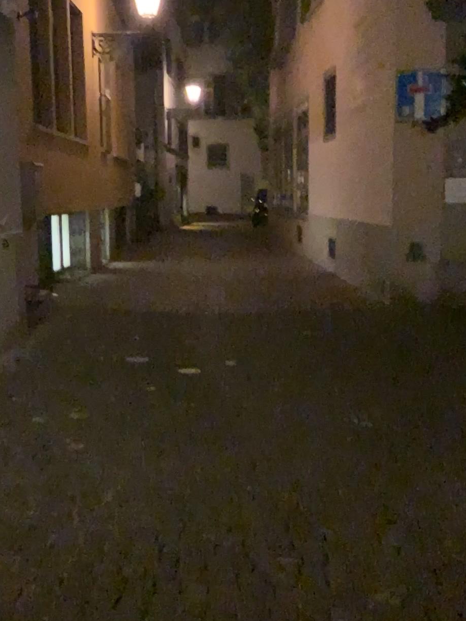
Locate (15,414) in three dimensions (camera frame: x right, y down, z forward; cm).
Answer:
(-130, 63, 486)

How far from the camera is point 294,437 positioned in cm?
468

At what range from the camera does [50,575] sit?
2975mm

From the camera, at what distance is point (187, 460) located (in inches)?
167

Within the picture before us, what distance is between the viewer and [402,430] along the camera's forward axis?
4.88m

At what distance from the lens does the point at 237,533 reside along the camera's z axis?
342 cm

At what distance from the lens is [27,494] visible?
3682 millimetres

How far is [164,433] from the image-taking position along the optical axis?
15.2 ft

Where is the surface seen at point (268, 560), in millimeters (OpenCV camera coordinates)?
(135, 965, 3197)

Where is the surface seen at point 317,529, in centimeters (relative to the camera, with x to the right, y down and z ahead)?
(36, 93, 350)

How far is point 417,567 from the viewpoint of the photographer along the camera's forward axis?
127 inches

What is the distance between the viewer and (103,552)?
3.18 meters
